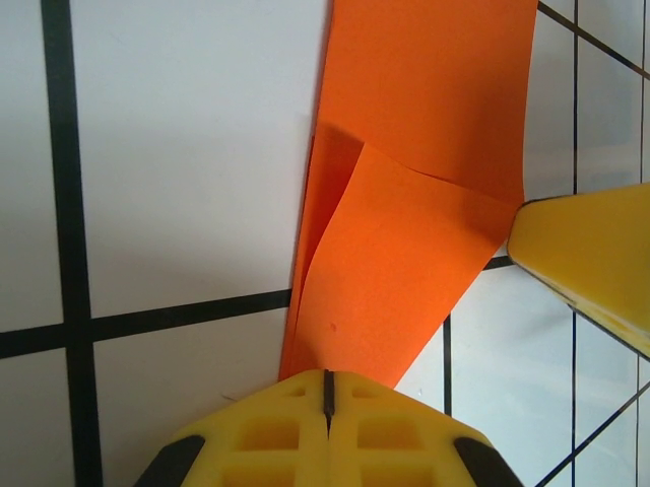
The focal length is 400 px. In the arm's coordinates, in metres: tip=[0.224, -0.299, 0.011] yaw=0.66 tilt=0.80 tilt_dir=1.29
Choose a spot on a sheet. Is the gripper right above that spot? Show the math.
Sheet: pixel (426, 132)
Going straight down, the gripper lands at: (319, 387)
Gap right in the image ≈ 0.038 m
Gap up in the image ≈ 0.067 m
Image right, in the arm's axes = (cos(yaw), sin(yaw)) = (cos(0.66), sin(0.66)) = (0.790, 0.613)
Image up, in the arm's axes = (-sin(yaw), cos(yaw)) = (-0.613, 0.790)
Move = gap right × image right + gap up × image up = 0.038 × (0.790, 0.613) + 0.067 × (-0.613, 0.790) = (-0.011, 0.076) m
Goal = tip + move = (0.224, -0.299) + (-0.011, 0.076) = (0.213, -0.223) m
Length of the move = √((-0.011)² + 0.076²) = 0.077 m
Lined up (within 0.02 m)? 0.077 ≥ 0.02, so no
